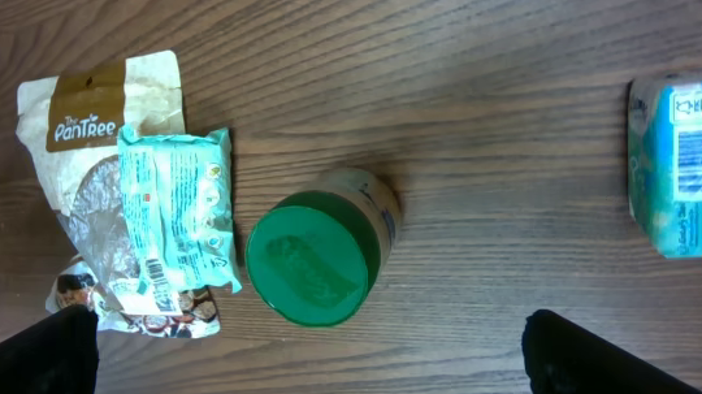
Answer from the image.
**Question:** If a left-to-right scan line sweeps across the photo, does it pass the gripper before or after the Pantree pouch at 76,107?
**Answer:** After.

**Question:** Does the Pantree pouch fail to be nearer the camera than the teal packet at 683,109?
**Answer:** Yes.

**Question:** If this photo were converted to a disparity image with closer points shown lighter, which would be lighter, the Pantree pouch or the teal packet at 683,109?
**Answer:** The teal packet.

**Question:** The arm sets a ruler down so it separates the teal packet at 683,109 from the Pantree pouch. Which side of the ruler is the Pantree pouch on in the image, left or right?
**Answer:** Left.

